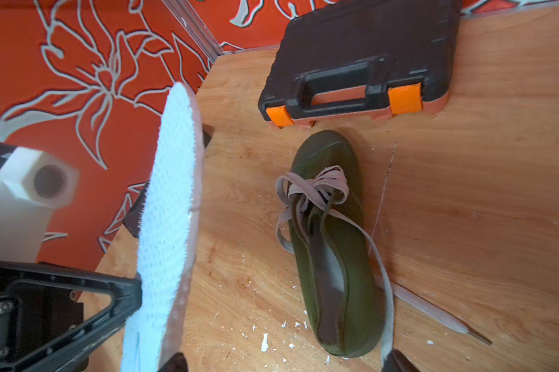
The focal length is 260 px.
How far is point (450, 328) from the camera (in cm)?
23.5
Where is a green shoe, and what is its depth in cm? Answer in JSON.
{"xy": [324, 215], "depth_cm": 24.7}
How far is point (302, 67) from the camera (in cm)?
39.6
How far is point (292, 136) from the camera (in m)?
0.438
